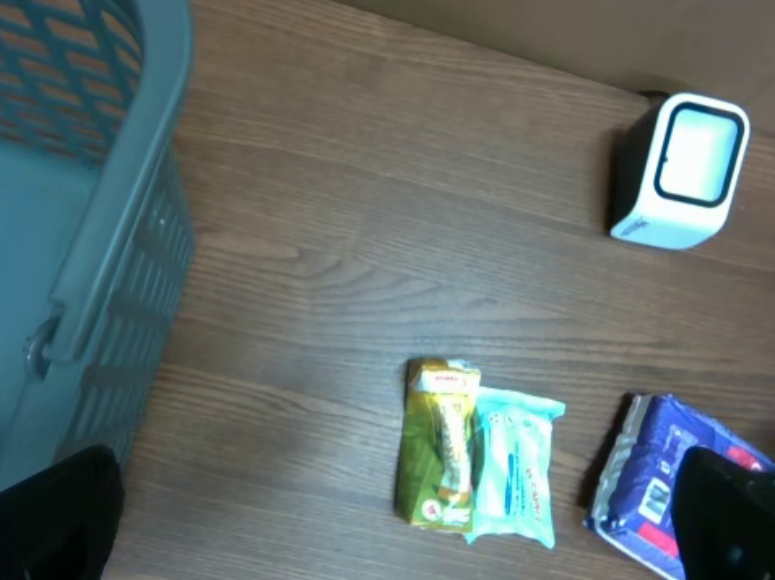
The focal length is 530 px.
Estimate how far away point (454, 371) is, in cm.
42.9
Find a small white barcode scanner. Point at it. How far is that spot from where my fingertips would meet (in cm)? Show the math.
Where the fingertips would meet: pixel (383, 475), depth ≈ 9.5 cm
Small white barcode scanner: pixel (681, 155), depth ≈ 46.3 cm
Forward = object depth − fingertip depth = 46.3 − 9.5 = 36.8 cm
Right of the fingertips ≈ 26.0 cm
Down from the fingertips ≈ -15.2 cm
Distance = √(forward² + right² + down²) = √(36.8² + 26.0² + (-15.2)²) = 47.6 cm
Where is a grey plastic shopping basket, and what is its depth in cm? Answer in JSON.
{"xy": [31, 225], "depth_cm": 42.5}
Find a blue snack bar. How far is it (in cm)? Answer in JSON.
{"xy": [666, 428], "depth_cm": 43.3}
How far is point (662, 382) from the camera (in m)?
0.50
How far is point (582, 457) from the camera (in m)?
0.48
